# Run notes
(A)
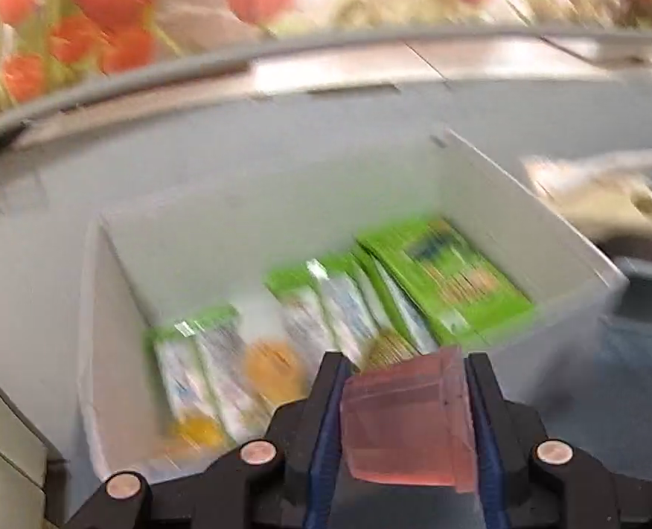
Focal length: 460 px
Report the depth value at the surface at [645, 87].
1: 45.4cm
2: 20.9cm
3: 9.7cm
1
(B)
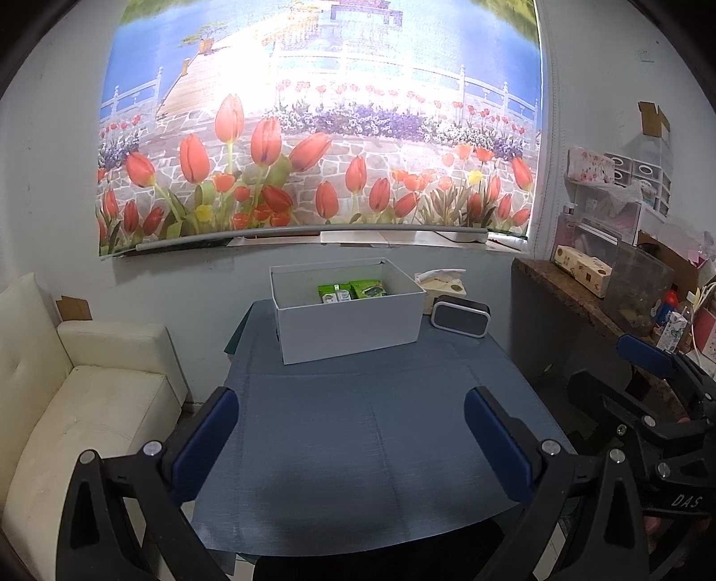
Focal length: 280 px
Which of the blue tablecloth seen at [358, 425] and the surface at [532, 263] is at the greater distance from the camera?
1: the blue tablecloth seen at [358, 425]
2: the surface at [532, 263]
2
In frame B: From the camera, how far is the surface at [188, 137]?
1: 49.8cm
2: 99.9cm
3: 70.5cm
1
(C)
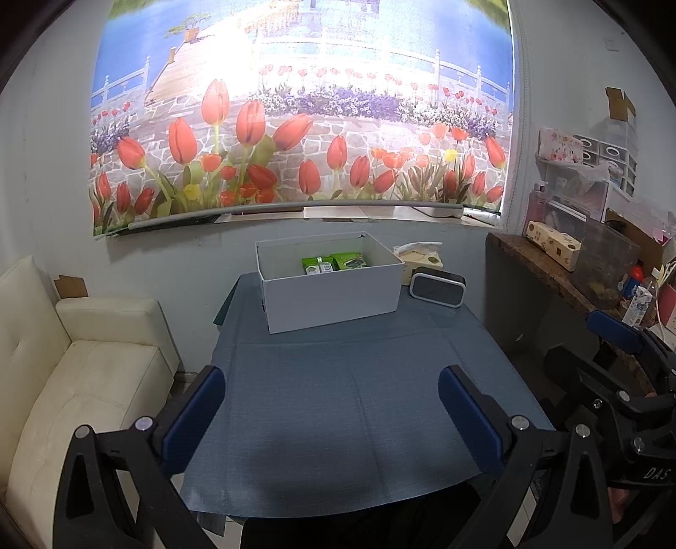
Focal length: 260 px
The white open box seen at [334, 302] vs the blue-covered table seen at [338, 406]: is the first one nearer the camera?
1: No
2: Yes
1
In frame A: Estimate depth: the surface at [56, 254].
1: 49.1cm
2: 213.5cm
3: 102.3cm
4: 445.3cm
1
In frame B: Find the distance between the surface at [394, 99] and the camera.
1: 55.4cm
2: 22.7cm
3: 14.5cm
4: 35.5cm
1
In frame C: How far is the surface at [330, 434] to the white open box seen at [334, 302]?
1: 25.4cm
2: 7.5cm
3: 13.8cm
1
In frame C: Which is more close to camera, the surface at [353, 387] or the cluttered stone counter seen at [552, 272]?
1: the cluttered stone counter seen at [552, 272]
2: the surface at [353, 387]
2
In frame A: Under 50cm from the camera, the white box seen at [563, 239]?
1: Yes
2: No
1
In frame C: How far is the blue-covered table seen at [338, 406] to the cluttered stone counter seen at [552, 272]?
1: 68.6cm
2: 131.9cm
1
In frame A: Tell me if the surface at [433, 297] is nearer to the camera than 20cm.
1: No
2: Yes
1
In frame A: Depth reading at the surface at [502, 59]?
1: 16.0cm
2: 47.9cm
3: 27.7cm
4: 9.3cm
2
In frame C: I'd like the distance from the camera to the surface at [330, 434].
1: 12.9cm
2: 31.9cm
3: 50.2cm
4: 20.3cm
2
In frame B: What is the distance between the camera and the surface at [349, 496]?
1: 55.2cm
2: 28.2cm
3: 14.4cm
2
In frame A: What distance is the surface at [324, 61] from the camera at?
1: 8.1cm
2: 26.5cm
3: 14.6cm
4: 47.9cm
4
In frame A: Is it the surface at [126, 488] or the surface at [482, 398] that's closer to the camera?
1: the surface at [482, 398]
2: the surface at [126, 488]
2
